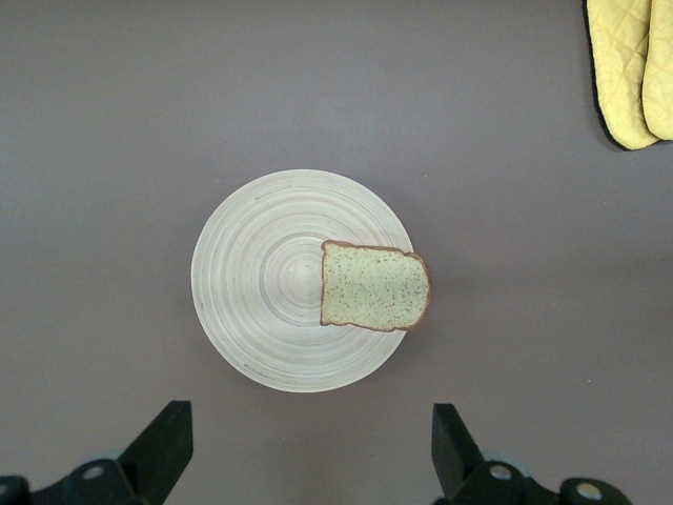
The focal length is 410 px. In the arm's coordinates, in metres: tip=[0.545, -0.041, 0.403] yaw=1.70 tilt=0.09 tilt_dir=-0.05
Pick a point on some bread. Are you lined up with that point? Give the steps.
Bread: pixel (374, 286)
Where the gripper would land: (336, 254)
Offset right in the image ≈ 0.049 m
Offset up in the image ≈ -0.040 m
Image right, in the arm's axes = (cos(yaw), sin(yaw)) = (cos(1.70), sin(1.70)) = (-0.129, 0.992)
Image up, in the arm's axes = (-sin(yaw), cos(yaw)) = (-0.992, -0.129)
Move = offset right * image right + offset up * image up = 0.049 * (-0.129, 0.992) + (-0.040) * (-0.992, -0.129) = (0.033, 0.054) m
Goal = tip + move = (0.545, -0.041) + (0.033, 0.054) = (0.578, 0.013) m
Length of the move = sqrt(0.033^2 + 0.054^2) = 0.063 m
Lined up (within 0.02 m)? 0.063 >= 0.02, so no
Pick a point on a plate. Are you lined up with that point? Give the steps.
Plate: pixel (258, 253)
Where the gripper would land: (336, 254)
Offset right in the image ≈ -0.107 m
Offset up in the image ≈ 0.001 m
Image right, in the arm's axes = (cos(yaw), sin(yaw)) = (cos(1.70), sin(1.70)) = (-0.129, 0.992)
Image up, in the arm's axes = (-sin(yaw), cos(yaw)) = (-0.992, -0.129)
Move = offset right * image right + offset up * image up = -0.107 * (-0.129, 0.992) + 0.001 * (-0.992, -0.129) = (0.013, -0.106) m
Goal = tip + move = (0.545, -0.041) + (0.013, -0.106) = (0.558, -0.147) m
Length of the move = sqrt(0.013^2 + (-0.106)^2) = 0.107 m
Lined up (within 0.02 m)? 0.107 >= 0.02, so no
